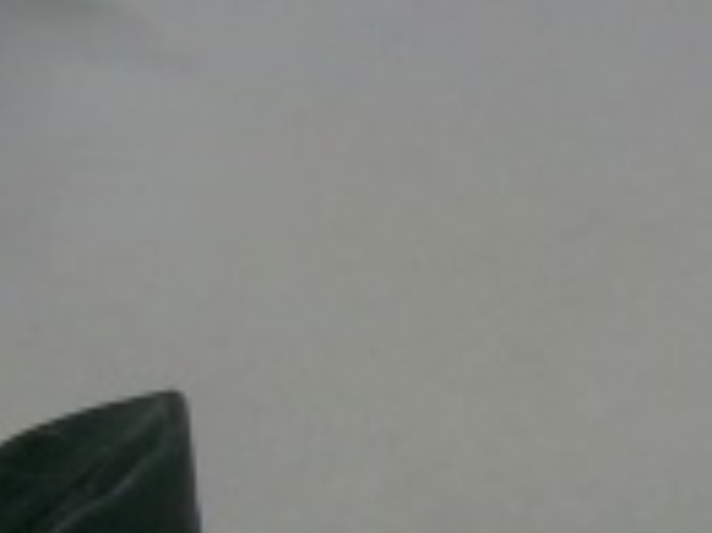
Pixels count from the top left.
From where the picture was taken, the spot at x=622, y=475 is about 19.8 cm away.
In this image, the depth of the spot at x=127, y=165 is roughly 29.6 cm.
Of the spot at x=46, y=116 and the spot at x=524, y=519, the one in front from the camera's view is the spot at x=524, y=519.
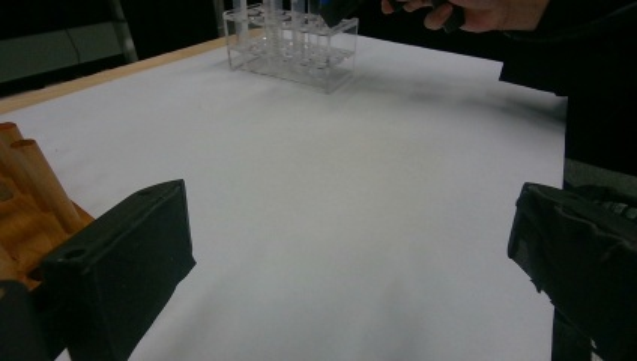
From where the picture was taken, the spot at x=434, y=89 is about 42.9 cm away.
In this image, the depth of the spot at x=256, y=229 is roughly 22.3 cm.
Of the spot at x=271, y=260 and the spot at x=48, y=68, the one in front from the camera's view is the spot at x=271, y=260.
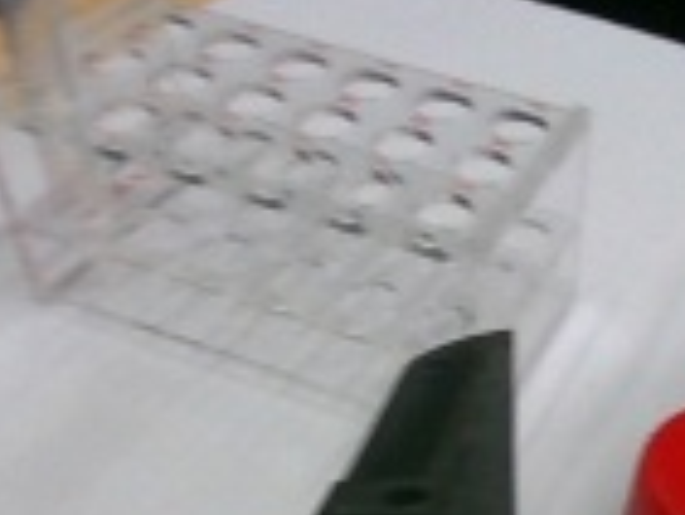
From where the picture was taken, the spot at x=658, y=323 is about 34.1 cm away.
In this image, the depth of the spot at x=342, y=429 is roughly 31.5 cm.
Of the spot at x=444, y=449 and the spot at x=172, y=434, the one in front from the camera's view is the spot at x=444, y=449.
